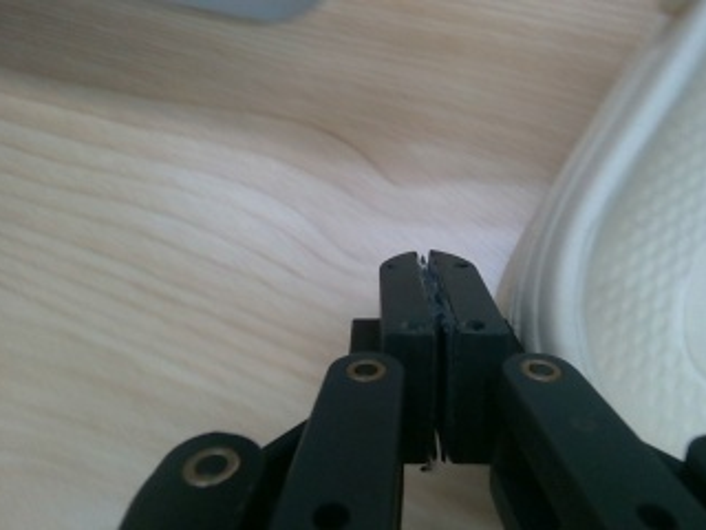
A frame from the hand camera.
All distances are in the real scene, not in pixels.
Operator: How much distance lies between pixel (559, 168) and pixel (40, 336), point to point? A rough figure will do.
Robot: 165 mm.
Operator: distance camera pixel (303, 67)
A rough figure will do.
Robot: 163 mm.
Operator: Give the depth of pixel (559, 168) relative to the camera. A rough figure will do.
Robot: 131 mm.
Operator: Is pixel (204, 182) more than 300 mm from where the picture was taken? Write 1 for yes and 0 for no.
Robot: 0
